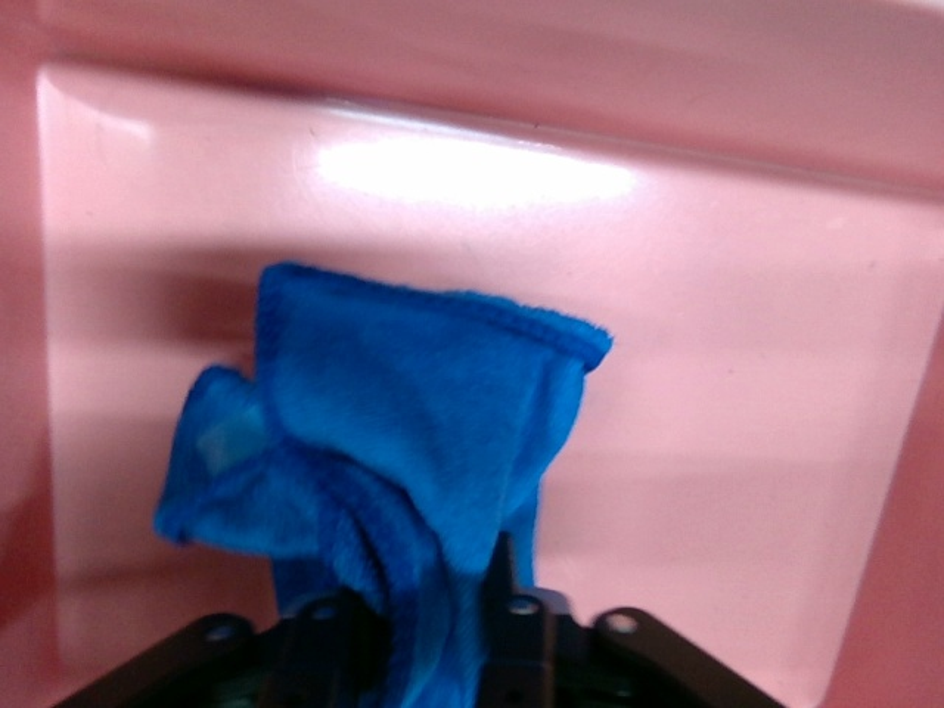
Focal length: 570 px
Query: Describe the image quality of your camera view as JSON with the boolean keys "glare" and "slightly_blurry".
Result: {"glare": true, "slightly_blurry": true}
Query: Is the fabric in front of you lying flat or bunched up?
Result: It is bunched up and folded over rather than lying flat.
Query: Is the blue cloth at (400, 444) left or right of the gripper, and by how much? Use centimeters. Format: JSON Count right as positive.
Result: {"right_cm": -0.7}
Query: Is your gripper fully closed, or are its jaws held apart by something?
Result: Held apart, around a blue cloth
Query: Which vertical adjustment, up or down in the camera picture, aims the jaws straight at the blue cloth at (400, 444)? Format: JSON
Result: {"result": "up"}
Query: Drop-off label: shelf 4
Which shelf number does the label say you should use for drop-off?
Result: The label says to use shelf 4.
